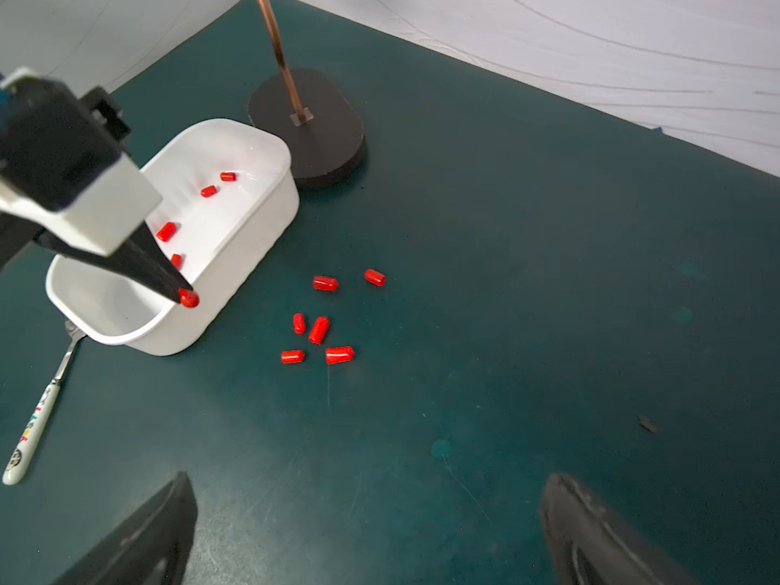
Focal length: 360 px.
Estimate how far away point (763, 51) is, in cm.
31.4
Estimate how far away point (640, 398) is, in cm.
28.0
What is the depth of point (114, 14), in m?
0.612
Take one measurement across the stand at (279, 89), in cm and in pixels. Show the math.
Physical span ≈ 11.2 cm
Endpoints: (247, 112), (310, 68)
Span in pixels = √((310 - 247)² + (112 - 68)²) = 77 px
